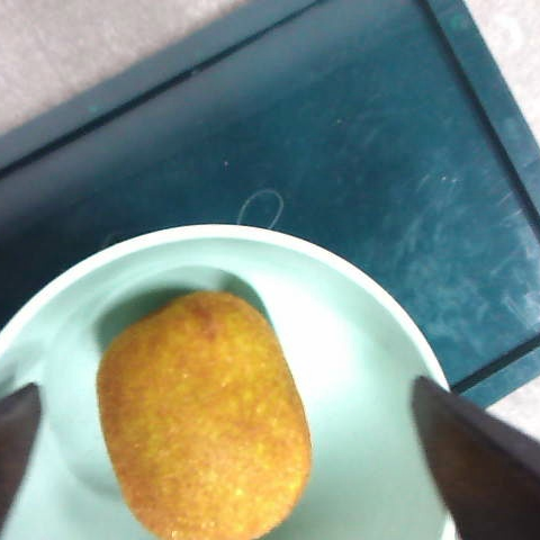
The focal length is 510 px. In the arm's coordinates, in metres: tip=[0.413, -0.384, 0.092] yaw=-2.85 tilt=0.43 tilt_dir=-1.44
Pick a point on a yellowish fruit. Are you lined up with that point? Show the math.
Yellowish fruit: at (204, 413)
Where the gripper would land: (229, 385)
Offset right in the image ≈ -0.007 m
Offset up in the image ≈ -0.007 m
Image right, in the arm's axes = (cos(yaw), sin(yaw)) = (cos(-2.85), sin(-2.85)) = (-0.958, -0.287)
Image up, in the arm's axes = (-sin(yaw), cos(yaw)) = (0.287, -0.958)
Move = offset right × image right + offset up × image up = -0.007 × (-0.958, -0.287) + (-0.007) × (0.287, -0.958) = (0.005, 0.009) m
New position = tip + move = (0.413, -0.384) + (0.005, 0.009) = (0.418, -0.375) m
Length of the move = √(0.005² + 0.009²) = 0.010 m
Lined up (within 0.02 m)? 0.010 < 0.02, so yes
